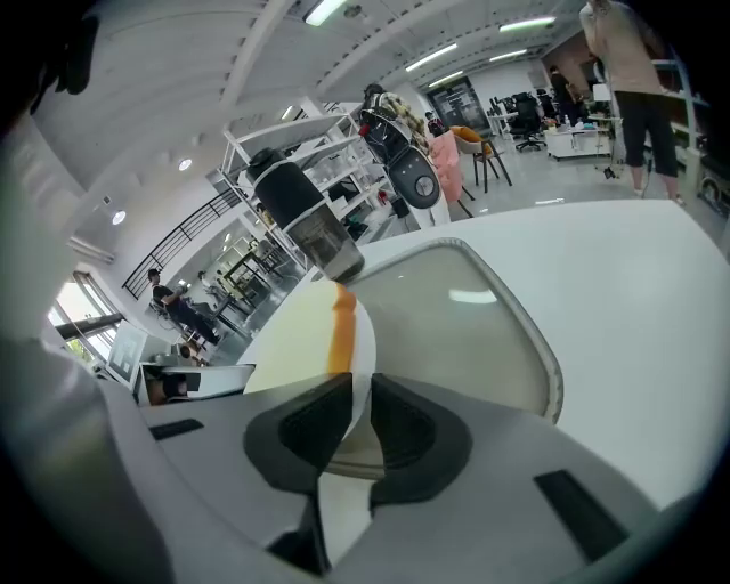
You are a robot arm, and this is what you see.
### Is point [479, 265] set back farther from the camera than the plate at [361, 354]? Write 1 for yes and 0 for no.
1

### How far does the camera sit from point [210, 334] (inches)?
110.4 inches.

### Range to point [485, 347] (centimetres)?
11.4 centimetres.

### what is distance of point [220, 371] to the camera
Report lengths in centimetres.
13.2 centimetres.

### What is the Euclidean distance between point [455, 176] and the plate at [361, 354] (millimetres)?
2008 millimetres.

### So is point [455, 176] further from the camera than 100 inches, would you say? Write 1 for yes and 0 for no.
0

